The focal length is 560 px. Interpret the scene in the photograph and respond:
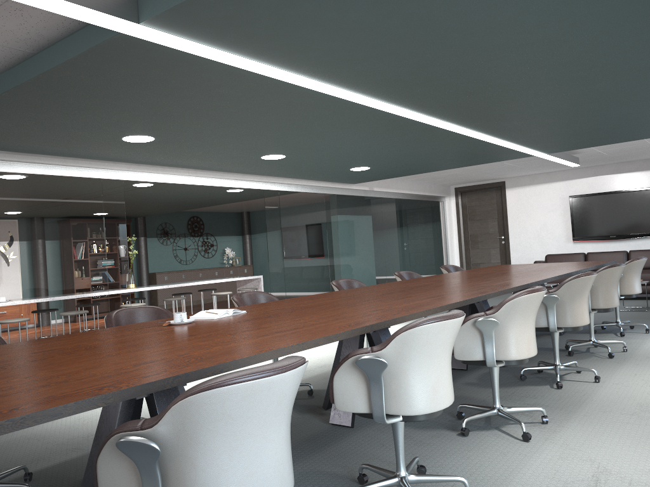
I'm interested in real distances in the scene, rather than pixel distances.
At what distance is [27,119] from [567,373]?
13.8ft

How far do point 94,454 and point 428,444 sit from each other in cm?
161

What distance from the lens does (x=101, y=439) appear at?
2.12 metres

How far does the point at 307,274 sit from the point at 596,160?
16.5 feet

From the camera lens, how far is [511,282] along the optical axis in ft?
13.5

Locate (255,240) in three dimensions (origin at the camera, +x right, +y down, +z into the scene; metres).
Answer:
(-1.84, -0.09, 14.86)

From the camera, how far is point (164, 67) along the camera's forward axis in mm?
2919

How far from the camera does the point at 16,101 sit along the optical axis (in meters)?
3.33

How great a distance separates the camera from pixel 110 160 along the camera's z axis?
212 inches

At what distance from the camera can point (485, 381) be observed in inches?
162

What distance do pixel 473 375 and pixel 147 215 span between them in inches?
352

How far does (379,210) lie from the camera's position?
30.9ft

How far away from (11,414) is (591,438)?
8.63 feet

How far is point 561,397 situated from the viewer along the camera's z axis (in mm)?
3557

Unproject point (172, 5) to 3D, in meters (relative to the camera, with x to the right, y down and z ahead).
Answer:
(-0.60, -0.94, 2.23)

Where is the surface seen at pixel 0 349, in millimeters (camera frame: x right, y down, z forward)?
(-1354, 442, 2352)

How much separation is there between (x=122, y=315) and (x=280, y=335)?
1572 millimetres

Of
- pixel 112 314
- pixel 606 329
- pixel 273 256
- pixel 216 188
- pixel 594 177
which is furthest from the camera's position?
pixel 594 177

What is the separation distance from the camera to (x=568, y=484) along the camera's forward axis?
2.32 m

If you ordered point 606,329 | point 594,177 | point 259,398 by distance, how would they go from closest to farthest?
point 259,398, point 606,329, point 594,177

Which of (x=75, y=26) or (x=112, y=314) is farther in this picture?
(x=112, y=314)

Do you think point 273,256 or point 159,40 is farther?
point 273,256
